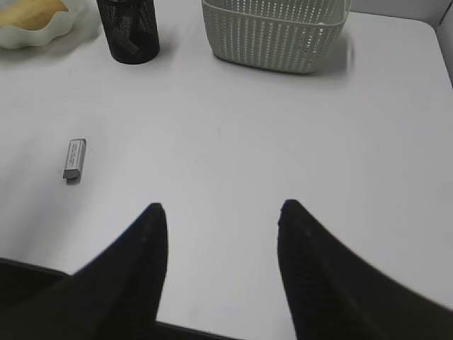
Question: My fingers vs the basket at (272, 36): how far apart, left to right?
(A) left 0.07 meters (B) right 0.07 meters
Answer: B

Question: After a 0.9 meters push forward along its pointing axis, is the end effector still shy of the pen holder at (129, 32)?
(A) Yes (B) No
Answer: B

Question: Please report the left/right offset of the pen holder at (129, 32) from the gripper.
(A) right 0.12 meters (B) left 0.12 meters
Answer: B

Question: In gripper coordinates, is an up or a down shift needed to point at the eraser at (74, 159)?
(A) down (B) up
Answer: A

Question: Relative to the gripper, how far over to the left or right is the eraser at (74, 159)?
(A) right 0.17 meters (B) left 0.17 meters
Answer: B

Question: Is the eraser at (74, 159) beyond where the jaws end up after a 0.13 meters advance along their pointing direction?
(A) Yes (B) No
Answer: A

